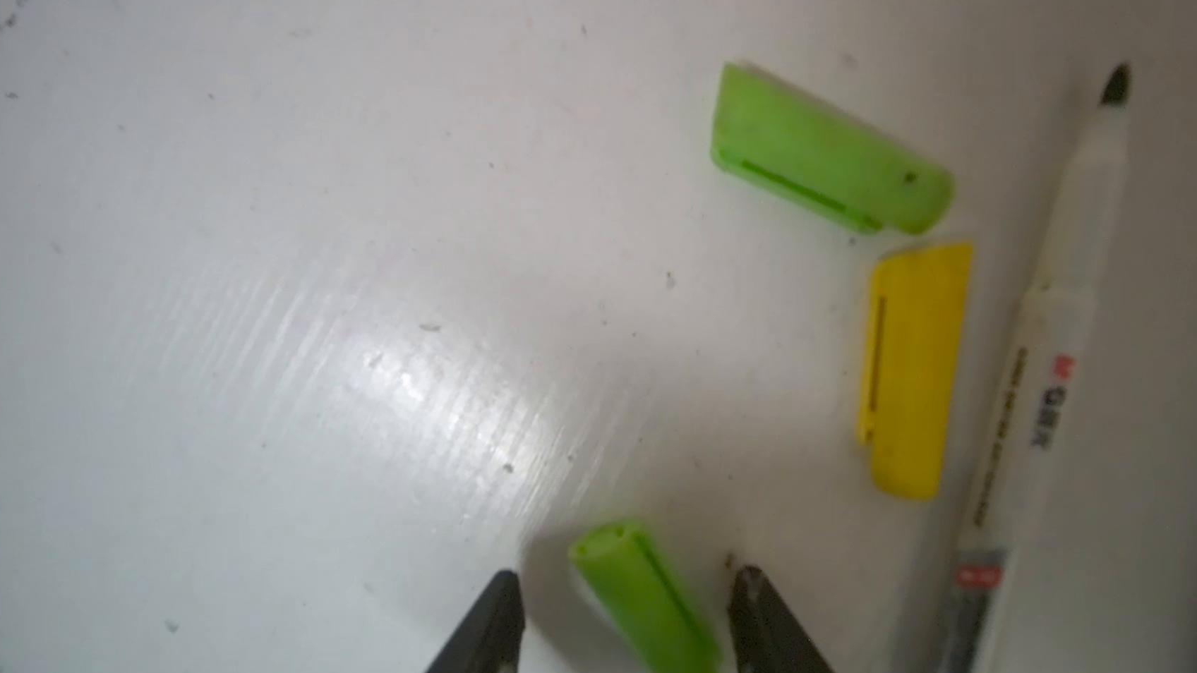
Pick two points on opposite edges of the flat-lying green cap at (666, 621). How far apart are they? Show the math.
True size ~ 1.4 cm
Edges: (632, 646), (692, 603)
Size in the image = sqrt((692 - 632)**2 + (646 - 603)**2) = 74 px
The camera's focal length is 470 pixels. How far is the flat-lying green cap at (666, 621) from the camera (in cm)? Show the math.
Distance = focal length * true size / size in the image = 470 * 1.4 / 74 = 8.9 cm
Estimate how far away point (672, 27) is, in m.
0.085
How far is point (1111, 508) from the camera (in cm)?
9.0
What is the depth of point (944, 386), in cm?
8.2
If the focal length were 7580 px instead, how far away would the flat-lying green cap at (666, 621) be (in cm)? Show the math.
Distance = focal length * true size / size in the image = 7580 * 1.4 / 74 = 143.4 cm
